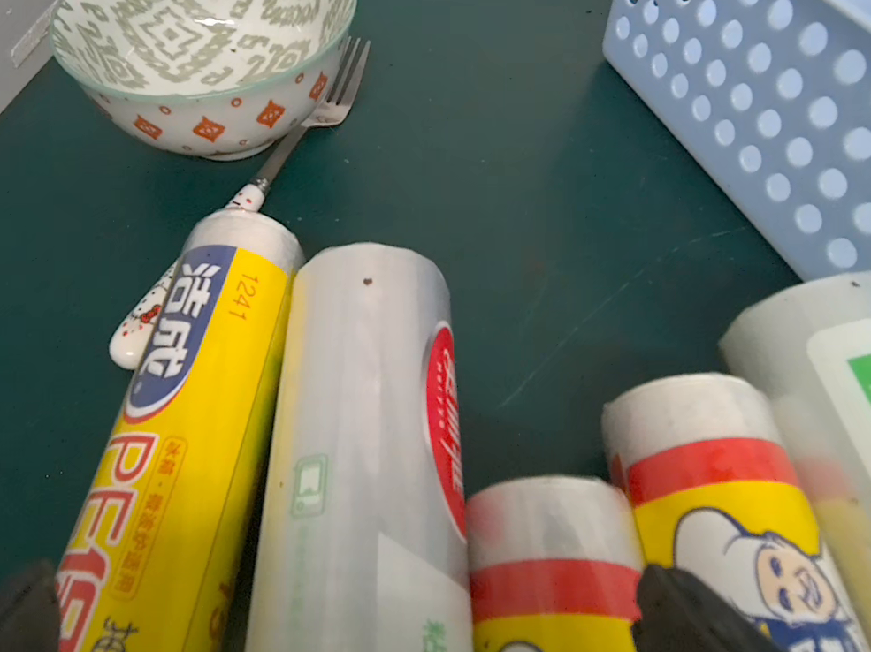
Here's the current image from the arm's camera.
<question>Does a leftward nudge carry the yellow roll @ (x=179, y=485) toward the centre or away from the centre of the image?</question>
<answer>Away from the centre.</answer>
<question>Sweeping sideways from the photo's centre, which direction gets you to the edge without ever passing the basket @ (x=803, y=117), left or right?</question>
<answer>Left.</answer>
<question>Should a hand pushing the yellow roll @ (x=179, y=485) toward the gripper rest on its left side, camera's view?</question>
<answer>Yes.</answer>
